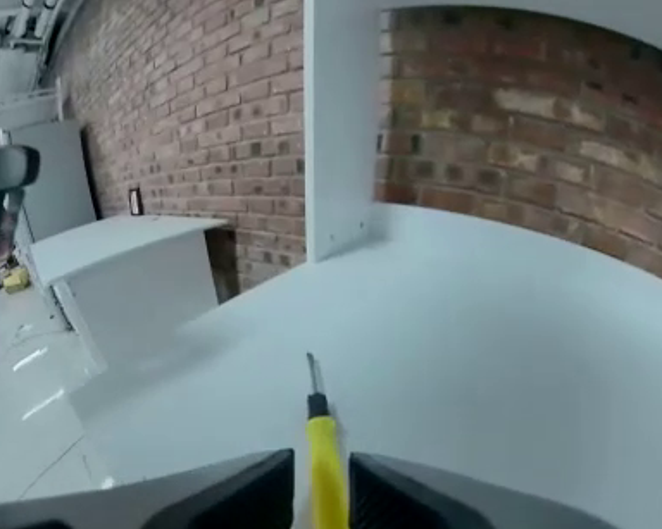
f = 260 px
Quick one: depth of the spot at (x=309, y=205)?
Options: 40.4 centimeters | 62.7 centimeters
40.4 centimeters
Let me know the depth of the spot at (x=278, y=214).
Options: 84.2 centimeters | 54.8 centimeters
84.2 centimeters
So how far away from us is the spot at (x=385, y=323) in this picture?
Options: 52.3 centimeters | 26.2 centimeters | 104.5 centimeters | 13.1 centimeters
26.2 centimeters
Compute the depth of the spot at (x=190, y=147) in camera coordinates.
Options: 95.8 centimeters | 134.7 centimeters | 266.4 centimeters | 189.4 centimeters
95.8 centimeters
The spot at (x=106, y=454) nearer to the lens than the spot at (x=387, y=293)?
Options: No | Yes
Yes
